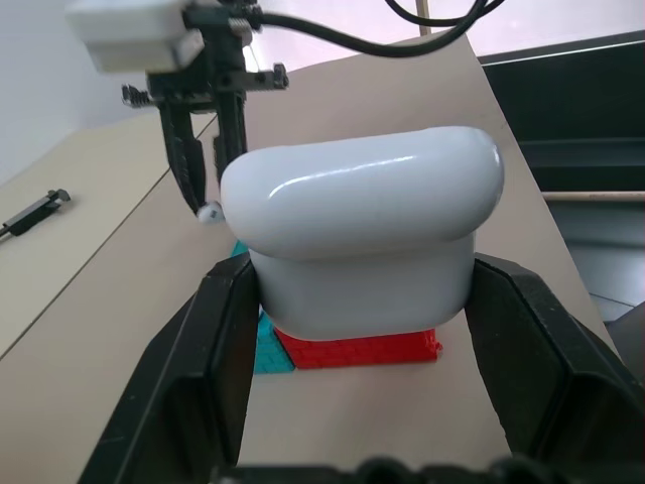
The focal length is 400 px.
the spot at (369, 366) vs the spot at (492, 200) depth delta (centimetres): 11.8
depth at the white case @ (362, 243) (centimetres): 7.3
the spot at (148, 365)-the spot at (420, 321) closer to camera: spot at (148, 365)
the spot at (316, 369) camera distance (centimetres): 19.7
the spot at (562, 371) distance from lens (centimetres): 5.9
straight-line distance the spot at (148, 365) to the white case @ (362, 243) (centimetres): 4.1
camera range to the spot at (348, 210) (centimetres): 6.9
